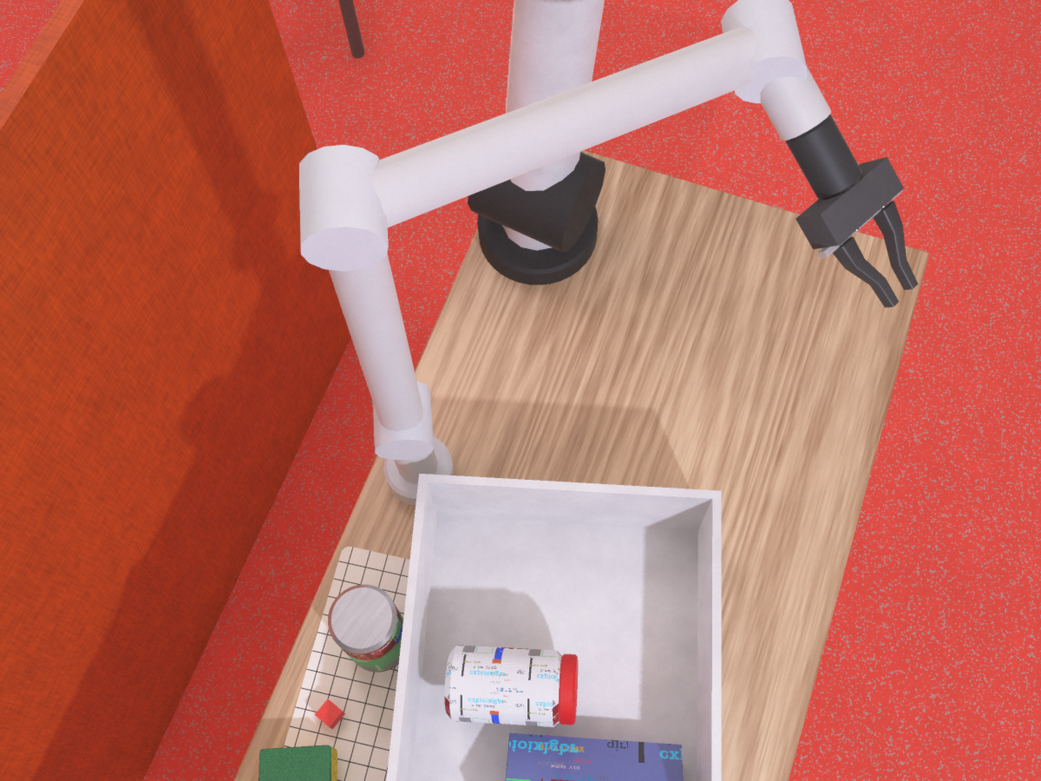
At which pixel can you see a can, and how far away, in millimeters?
[367,627], 1070 millimeters

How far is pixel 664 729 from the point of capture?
1143 millimetres

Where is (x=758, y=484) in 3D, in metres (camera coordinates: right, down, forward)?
(0.262, 0.103, 1.244)

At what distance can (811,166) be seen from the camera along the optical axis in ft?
2.953

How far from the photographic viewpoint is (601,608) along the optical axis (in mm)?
1191

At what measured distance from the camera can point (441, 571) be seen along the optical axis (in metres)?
1.211

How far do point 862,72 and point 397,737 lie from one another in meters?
1.805

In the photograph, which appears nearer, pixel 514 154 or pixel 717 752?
pixel 514 154

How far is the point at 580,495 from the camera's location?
3.720 feet

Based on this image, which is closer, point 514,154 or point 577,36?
point 514,154

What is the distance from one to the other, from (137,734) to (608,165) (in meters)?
1.119

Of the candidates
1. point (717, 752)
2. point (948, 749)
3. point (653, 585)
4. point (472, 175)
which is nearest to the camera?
point (472, 175)

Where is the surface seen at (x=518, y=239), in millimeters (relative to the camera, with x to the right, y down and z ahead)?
(-3, -176, 1313)

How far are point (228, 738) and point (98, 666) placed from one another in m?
0.381

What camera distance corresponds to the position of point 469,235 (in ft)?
7.203

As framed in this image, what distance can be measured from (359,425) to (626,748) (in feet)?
3.494

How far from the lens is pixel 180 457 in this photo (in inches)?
61.71

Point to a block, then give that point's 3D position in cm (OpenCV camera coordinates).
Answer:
[330, 714], at (-19.2, 32.6, 114.0)

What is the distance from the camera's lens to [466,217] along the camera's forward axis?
221.1 centimetres
